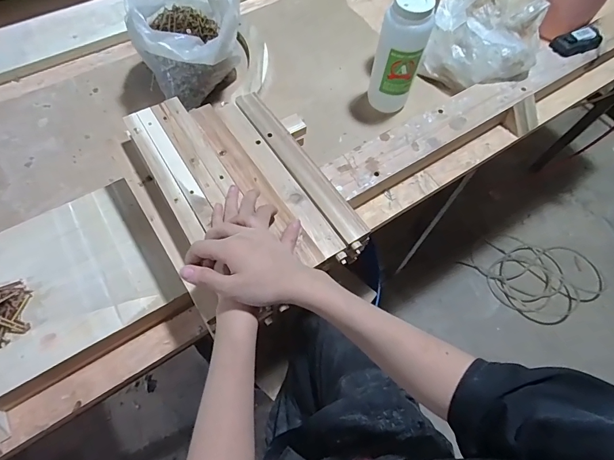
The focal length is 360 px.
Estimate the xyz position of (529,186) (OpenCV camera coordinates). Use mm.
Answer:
(1009, -201, 1660)

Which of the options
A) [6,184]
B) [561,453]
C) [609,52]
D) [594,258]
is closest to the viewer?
[561,453]

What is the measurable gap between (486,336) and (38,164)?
1470 mm

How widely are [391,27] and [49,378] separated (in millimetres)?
734

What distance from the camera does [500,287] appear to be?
146.2cm

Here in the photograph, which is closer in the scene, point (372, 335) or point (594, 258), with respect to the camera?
point (372, 335)

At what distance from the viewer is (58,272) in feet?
1.723

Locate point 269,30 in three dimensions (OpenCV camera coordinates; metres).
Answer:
(-0.087, -0.455, 0.822)

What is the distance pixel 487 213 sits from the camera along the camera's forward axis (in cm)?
158.0

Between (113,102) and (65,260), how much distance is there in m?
0.369

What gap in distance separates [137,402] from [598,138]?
2.272 metres

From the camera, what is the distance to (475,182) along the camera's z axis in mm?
1596

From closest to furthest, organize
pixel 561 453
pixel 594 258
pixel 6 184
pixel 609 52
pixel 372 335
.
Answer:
pixel 561 453, pixel 372 335, pixel 6 184, pixel 609 52, pixel 594 258

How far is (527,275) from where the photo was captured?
1.478m

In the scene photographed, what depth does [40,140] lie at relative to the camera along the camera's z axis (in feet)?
2.235

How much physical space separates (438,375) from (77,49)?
0.929 meters

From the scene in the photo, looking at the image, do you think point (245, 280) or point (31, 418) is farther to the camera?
point (31, 418)

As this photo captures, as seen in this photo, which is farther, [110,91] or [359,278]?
[359,278]

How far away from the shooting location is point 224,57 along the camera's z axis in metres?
0.669

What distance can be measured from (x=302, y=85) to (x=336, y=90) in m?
0.075

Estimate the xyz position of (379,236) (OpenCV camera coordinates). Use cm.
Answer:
(27.9, 2.5, 139.7)

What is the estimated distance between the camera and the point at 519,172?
5.458 ft

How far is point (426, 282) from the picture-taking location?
56.15 inches
